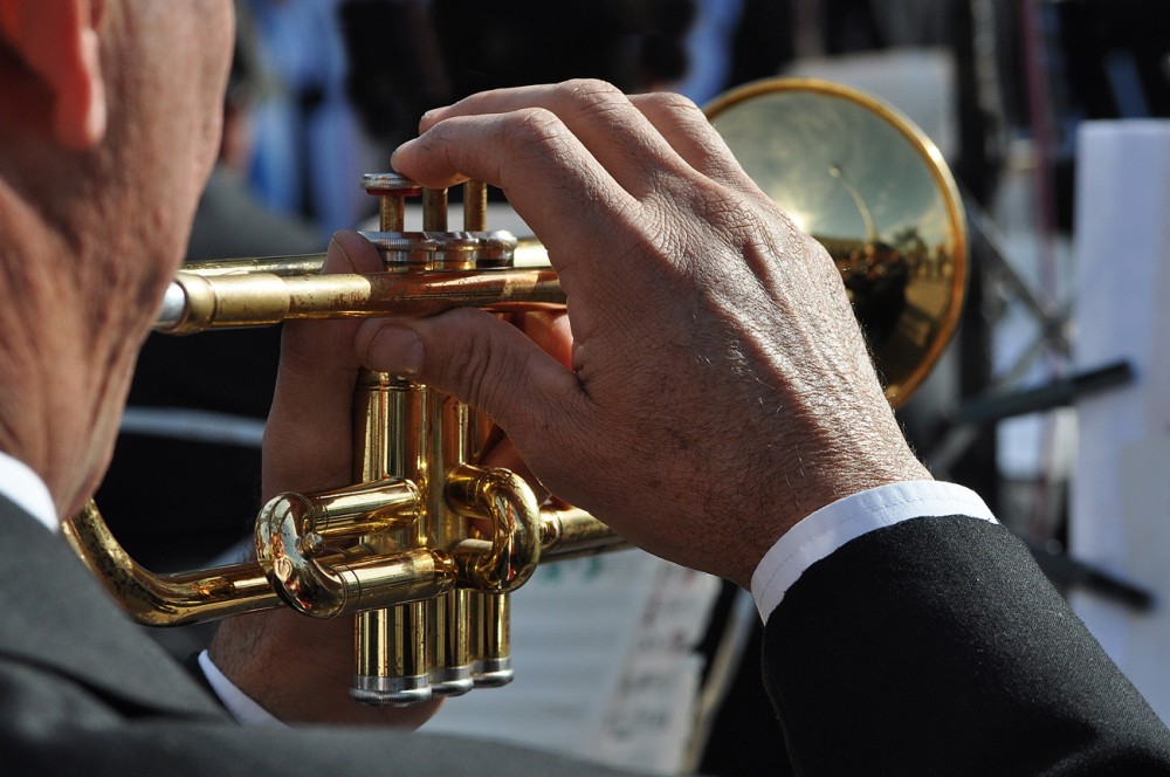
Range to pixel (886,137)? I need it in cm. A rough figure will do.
91 cm from the camera.
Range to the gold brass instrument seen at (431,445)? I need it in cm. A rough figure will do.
77 cm from the camera.
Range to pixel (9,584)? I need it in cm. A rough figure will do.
53 cm from the camera.
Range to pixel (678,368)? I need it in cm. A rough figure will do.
71 cm from the camera.
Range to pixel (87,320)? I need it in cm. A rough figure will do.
57 cm from the camera.
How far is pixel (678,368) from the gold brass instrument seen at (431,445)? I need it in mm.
About 104 mm.
